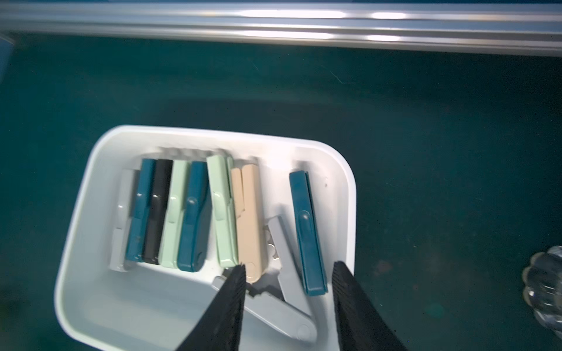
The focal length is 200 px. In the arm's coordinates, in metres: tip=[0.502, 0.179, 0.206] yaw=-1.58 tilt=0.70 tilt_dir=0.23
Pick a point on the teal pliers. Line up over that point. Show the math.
Teal pliers: at (306, 231)
Where the gripper would land: (309, 243)
Gap right in the image ≈ -0.002 m
Gap up in the image ≈ 0.013 m
Image right, in the arm's axes = (cos(yaw), sin(yaw)) = (cos(-1.58), sin(-1.58)) = (-0.009, -1.000)
Image up, in the arm's axes = (-sin(yaw), cos(yaw)) = (1.000, -0.009)
Move = gap right · image right + gap up · image up = -0.002 · (-0.009, -1.000) + 0.013 · (1.000, -0.009) = (0.013, 0.002) m
New position = tip + move = (0.502, 0.179) + (0.013, 0.002) = (0.515, 0.181) m
Length of the move = √(0.013² + 0.002²) = 0.013 m
Lined up before the move (within 0.02 m)? 0.013 < 0.02, so yes
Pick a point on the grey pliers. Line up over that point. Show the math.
Grey pliers: at (274, 313)
Where the gripper would land: (309, 243)
Gap right in the image ≈ -0.045 m
Gap up in the image ≈ -0.079 m
Image right, in the arm's axes = (cos(yaw), sin(yaw)) = (cos(-1.58), sin(-1.58)) = (-0.009, -1.000)
Image up, in the arm's axes = (-sin(yaw), cos(yaw)) = (1.000, -0.009)
Move = gap right · image right + gap up · image up = -0.045 · (-0.009, -1.000) + (-0.079) · (1.000, -0.009) = (-0.079, 0.046) m
New position = tip + move = (0.502, 0.179) + (-0.079, 0.046) = (0.423, 0.225) m
Length of the move = √((-0.079)² + 0.046²) = 0.091 m
Lined up before the move (within 0.02 m)? 0.091 ≥ 0.02, so no
